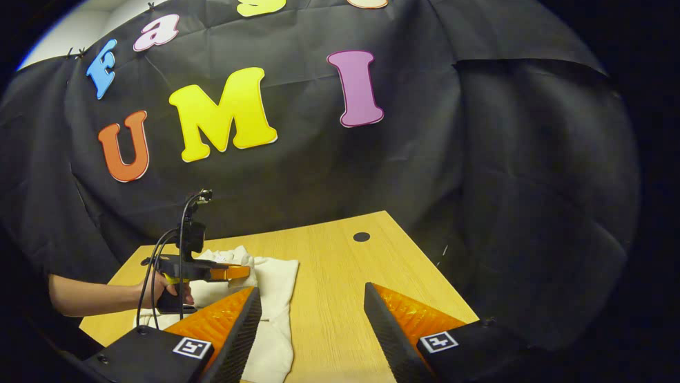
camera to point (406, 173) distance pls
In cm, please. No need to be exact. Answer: Maybe 84 cm.
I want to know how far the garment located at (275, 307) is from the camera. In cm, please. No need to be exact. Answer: That's 43 cm.
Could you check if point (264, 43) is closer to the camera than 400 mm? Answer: nope
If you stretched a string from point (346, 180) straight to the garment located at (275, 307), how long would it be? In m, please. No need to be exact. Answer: Approximately 0.54 m.
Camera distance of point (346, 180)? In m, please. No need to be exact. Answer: Estimated at 0.81 m.
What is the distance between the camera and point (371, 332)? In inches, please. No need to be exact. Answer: It's about 14 in away.
